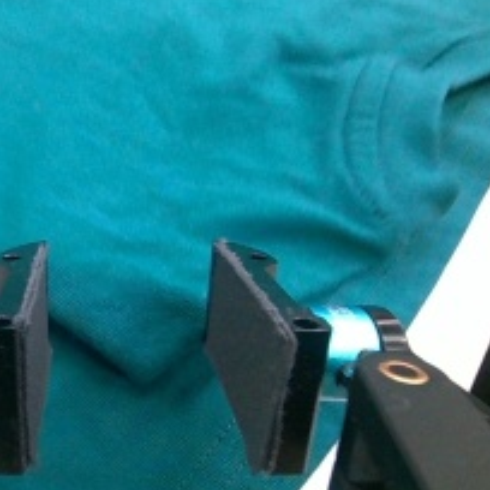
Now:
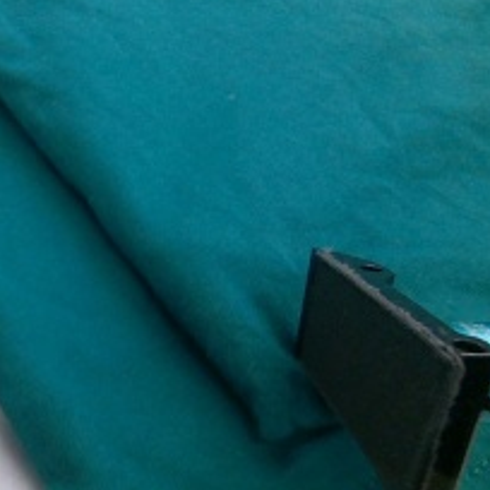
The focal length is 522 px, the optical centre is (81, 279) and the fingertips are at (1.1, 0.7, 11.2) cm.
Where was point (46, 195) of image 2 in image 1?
out of view
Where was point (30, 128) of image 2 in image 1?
out of view
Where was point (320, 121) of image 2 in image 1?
[115, 116]
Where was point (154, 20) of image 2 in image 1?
out of view
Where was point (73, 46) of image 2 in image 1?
out of view
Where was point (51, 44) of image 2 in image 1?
out of view
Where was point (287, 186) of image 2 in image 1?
[99, 183]
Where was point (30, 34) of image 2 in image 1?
out of view
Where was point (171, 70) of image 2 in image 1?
out of view
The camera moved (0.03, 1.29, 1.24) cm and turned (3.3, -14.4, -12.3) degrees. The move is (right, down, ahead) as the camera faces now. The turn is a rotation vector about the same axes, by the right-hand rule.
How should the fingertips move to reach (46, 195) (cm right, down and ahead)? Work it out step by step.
In image 1: out of view, so can't triangulate
Estimated depth ≈ 11.1 cm
Right of the camera = (x − centre x) × depth / focal length = (46 − 81) × 11.1 / 522 = -0.7 cm
Down from the camera = (y − centre y) × depth / focal length = (195 − 279) × 11.1 / 522 = -1.8 cm
From the fingertips = (right, down, depth) − fingertips = (-0.7, -1.8, 11.1) − (1.1, 0.7, 11.2) = (-1.8, -2.5, -0.1) cm
If I closed now, would that point be between the fingertips? no
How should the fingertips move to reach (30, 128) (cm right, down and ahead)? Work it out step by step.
In image 1: out of view, so can't triangulate
Estimated depth ≈ 11.9 cm
Right of the camera = (x − centre x) × depth / focal length = (30 − 81) × 11.9 / 522 = -1.2 cm
Down from the camera = (y − centre y) × depth / focal length = (128 − 279) × 11.9 / 522 = -3.4 cm
From the fingertips = (right, down, depth) − fingertips = (-1.2, -3.4, 11.9) − (1.1, 0.7, 11.2) = (-2.3, -4.1, 0.7) cm
If I closed now, would that point be between the fingertips? no
